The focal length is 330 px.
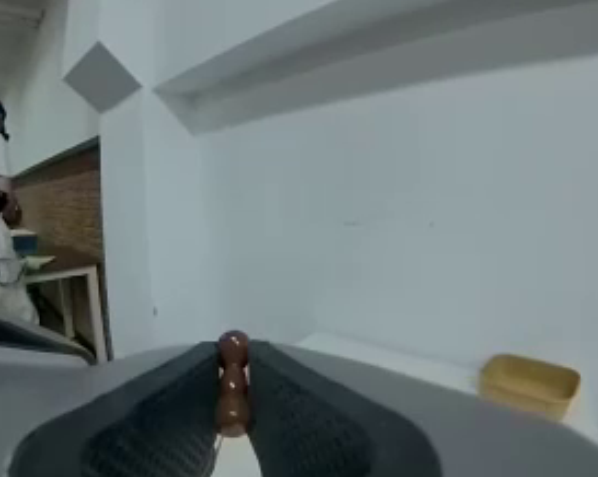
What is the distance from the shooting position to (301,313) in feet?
3.02

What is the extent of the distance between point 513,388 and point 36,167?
3503mm

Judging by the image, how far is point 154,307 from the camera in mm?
1042

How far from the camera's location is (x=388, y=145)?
716 millimetres

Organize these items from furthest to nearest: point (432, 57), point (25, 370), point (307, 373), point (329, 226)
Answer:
point (329, 226)
point (432, 57)
point (25, 370)
point (307, 373)

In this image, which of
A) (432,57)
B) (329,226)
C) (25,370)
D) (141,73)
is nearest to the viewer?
(25,370)

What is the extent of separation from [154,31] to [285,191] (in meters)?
0.74

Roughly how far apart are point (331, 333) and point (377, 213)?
0.33 m

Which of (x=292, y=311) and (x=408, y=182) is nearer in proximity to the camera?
(x=408, y=182)

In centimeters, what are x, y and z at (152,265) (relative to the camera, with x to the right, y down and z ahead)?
(-47.6, 10.1, 102.3)

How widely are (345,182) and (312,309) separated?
1.137 feet

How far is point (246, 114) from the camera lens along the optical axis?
946mm

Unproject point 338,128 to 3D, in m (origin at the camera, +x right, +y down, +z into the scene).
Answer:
(0.101, -0.265, 0.779)

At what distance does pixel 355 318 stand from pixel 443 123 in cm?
48.6

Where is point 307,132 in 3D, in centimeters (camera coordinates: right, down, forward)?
(2.8, -27.2, 83.0)

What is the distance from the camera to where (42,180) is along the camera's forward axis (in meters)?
2.62

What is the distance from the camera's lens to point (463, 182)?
0.64m

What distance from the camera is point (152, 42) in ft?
3.05

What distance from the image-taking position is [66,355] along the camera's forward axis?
15.7cm

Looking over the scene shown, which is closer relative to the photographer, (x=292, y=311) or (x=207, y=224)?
(x=292, y=311)

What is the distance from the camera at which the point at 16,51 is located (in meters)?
2.94

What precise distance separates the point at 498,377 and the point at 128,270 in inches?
44.74

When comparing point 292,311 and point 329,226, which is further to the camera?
point 292,311
